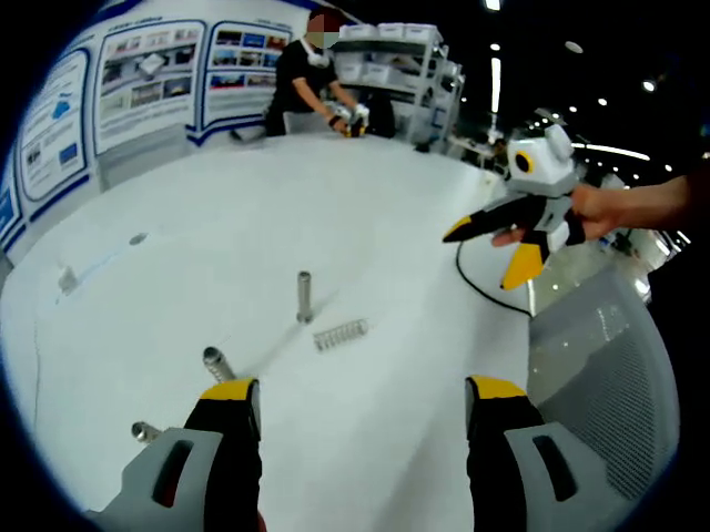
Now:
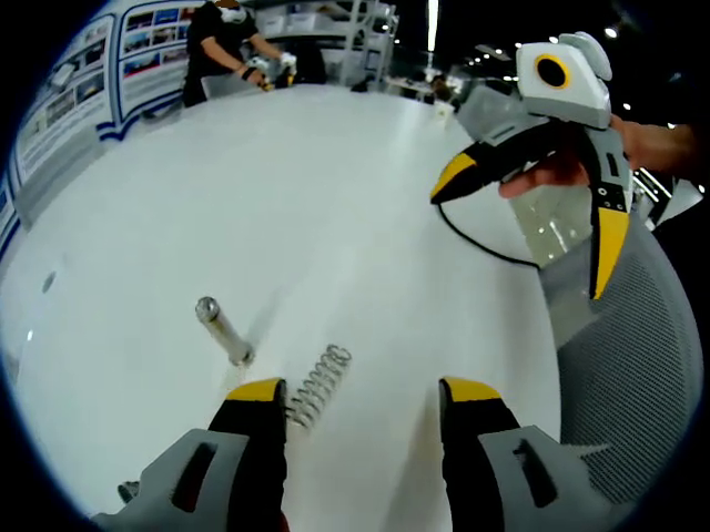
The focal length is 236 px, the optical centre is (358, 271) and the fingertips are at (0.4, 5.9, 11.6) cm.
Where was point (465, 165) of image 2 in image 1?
[464, 222]
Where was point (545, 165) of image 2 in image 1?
[520, 226]
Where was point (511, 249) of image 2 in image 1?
[509, 298]
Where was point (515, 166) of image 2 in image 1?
[501, 226]
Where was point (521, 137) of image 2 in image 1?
[508, 207]
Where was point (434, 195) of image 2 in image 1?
[442, 240]
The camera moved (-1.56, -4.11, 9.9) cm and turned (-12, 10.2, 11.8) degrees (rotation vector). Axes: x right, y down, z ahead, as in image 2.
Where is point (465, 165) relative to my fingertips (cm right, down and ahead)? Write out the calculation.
In image 1: (464, 222)
Lens distortion: too large to triangulate
Depth by eye ~ 14.8 cm
Right of the camera ~ 7.8 cm
Down from the camera ~ -7.8 cm
From the fingertips = (right, down, depth) - fingertips = (7.8, -7.8, 14.8) - (0.4, 5.9, 11.6) = (7.4, -13.7, 3.2) cm
Would the fingertips close on that exact spot? no
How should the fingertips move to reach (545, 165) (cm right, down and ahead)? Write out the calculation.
In image 1: (520, 226)
Lens distortion: too large to triangulate
Depth by eye ~ 13.1 cm
Right of the camera ~ 15.0 cm
Down from the camera ~ -8.5 cm
From the fingertips = (right, down, depth) - fingertips = (15.0, -8.5, 13.1) - (0.4, 5.9, 11.6) = (14.6, -14.4, 1.5) cm
Would the fingertips close on that exact spot? no
